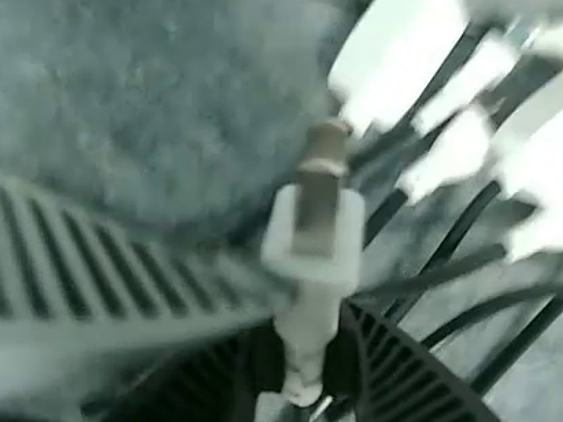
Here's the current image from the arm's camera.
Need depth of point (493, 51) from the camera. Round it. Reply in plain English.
The camera sees point (493, 51) at a depth of 20 centimeters.
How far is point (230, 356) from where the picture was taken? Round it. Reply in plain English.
Point (230, 356) appears at a camera distance of 11 centimeters.
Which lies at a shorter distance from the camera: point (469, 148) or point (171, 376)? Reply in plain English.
Comparing point (469, 148) with point (171, 376), the nearer to the camera is point (171, 376).
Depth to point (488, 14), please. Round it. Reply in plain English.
The estimated depth of point (488, 14) from the camera is 22 centimeters.
